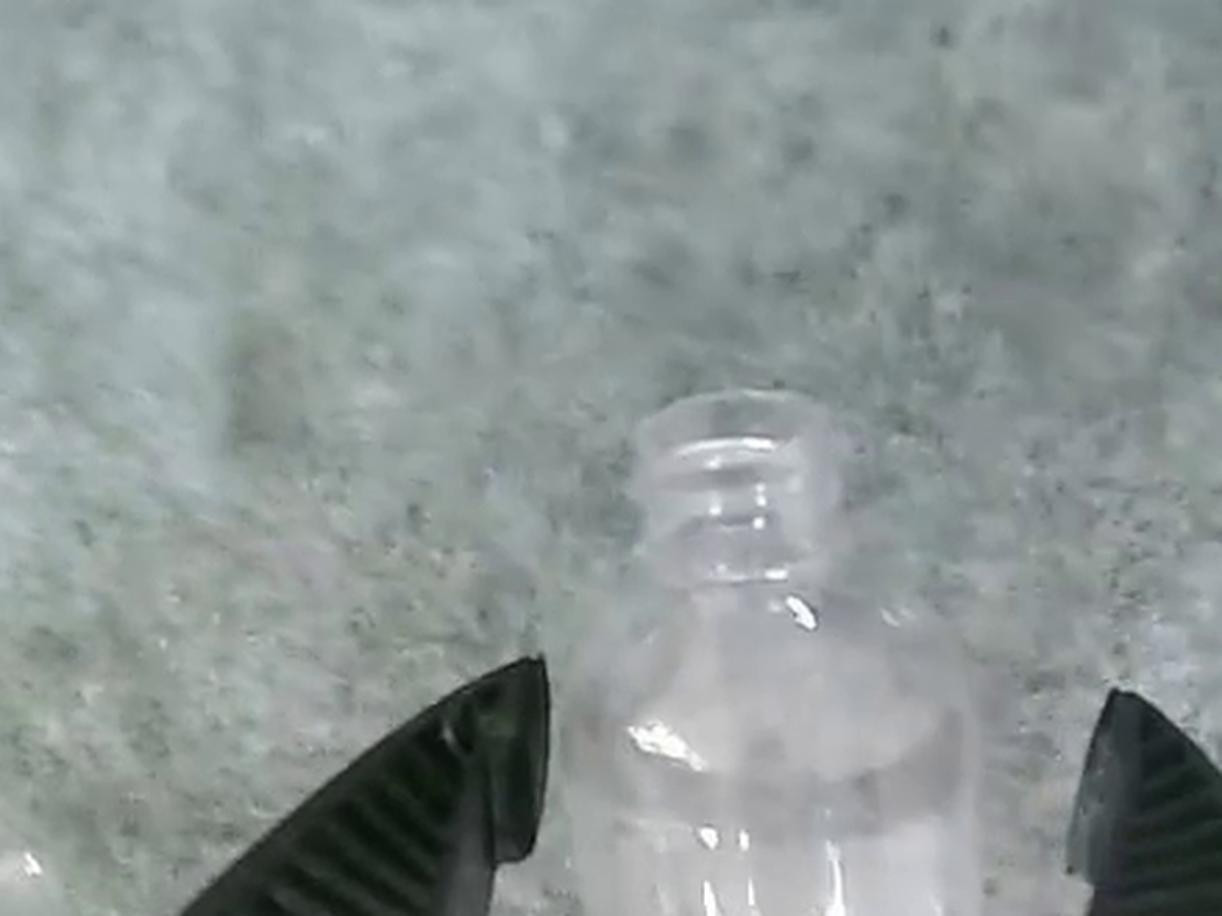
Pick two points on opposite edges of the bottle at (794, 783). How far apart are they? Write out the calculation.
Physical size ~ 4.9 cm
Edges: (563, 792), (974, 777)
Apparent size = sqrt((974 - 563)**2 + (792 - 777)**2) = 411 px
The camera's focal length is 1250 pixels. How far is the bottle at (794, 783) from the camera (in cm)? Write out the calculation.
Depth = focal length * physical size / apparent size = 1250 * 4.9 / 411 = 14.9 cm
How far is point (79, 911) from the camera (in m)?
0.162
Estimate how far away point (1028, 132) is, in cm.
12.3
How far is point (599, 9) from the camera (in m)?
0.119
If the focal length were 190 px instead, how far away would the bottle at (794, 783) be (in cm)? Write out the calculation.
Depth = focal length * physical size / apparent size = 190 * 4.9 / 411 = 2.3 cm
